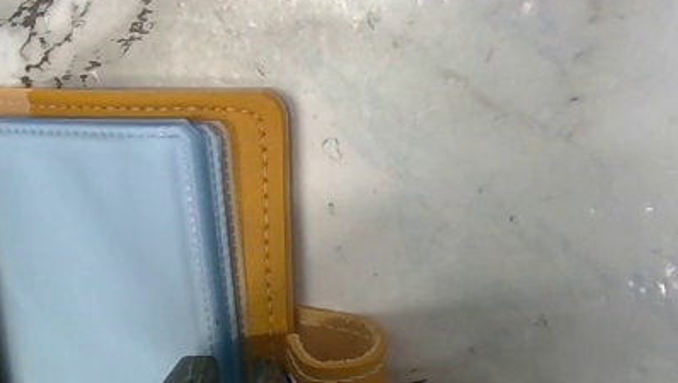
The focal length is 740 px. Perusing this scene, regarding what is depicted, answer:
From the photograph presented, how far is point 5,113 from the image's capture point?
0.15m

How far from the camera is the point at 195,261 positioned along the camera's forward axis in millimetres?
139

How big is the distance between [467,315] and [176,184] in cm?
5.8

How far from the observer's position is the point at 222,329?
142 millimetres

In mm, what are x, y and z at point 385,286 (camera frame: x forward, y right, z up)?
(138, 8, -18)

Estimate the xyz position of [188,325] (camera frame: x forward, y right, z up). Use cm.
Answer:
(14.4, -3.0, -2.7)

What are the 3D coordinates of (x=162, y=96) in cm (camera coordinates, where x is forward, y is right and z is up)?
(13.9, -3.3, 1.8)

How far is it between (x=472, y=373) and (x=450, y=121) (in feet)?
0.15

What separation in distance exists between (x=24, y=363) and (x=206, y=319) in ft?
0.16

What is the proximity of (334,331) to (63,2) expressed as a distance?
0.276ft

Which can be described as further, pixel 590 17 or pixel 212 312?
pixel 212 312

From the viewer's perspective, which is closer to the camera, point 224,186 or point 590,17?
point 590,17

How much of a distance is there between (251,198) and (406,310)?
35mm

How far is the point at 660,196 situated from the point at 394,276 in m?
0.04

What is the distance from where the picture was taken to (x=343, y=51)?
5.11 inches

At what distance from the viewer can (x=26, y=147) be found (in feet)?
0.47

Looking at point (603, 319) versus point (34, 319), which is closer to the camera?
point (603, 319)

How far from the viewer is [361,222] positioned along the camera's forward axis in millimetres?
136

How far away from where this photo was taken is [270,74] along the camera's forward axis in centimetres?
13.6

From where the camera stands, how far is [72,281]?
14.8 centimetres

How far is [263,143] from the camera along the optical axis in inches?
5.34
